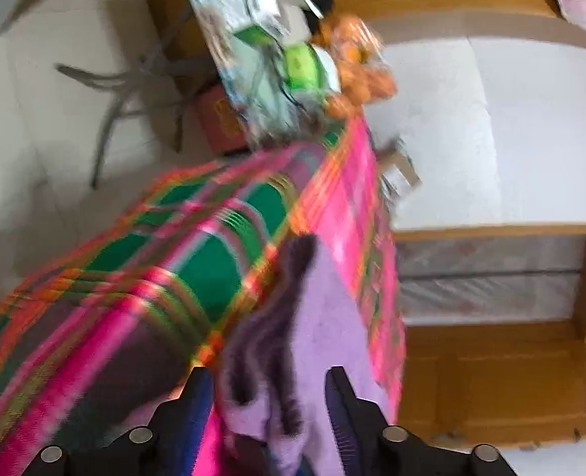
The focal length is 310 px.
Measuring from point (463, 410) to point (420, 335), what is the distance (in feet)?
2.455

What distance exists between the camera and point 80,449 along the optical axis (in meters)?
0.070

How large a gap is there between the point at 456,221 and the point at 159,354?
1655 mm

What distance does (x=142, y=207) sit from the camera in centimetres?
21.6

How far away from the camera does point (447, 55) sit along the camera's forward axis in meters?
1.161

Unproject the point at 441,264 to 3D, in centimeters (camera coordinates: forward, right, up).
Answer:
(188.4, 96.6, -13.7)

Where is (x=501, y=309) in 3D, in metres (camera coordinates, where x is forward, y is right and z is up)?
(1.834, 1.494, -0.430)

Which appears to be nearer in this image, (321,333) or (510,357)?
(321,333)

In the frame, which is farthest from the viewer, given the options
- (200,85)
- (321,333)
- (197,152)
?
(197,152)

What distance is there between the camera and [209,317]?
5.71 inches

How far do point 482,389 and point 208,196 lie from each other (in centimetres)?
179.6

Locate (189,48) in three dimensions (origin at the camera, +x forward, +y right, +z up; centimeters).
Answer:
(86.9, -32.1, 65.0)

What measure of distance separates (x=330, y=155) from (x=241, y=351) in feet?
0.865

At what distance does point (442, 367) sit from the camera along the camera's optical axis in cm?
162.1

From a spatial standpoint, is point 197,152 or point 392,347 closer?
point 392,347

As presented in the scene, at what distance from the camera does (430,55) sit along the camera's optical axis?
1195mm

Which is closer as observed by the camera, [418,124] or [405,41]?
[405,41]

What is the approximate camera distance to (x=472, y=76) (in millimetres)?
1158

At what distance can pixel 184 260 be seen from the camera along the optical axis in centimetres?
14.1

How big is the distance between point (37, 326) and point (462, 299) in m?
2.265

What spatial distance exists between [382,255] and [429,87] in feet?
3.692

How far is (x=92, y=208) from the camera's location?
737mm

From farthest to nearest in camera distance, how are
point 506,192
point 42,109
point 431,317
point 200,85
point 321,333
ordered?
point 431,317 > point 506,192 > point 200,85 > point 42,109 > point 321,333
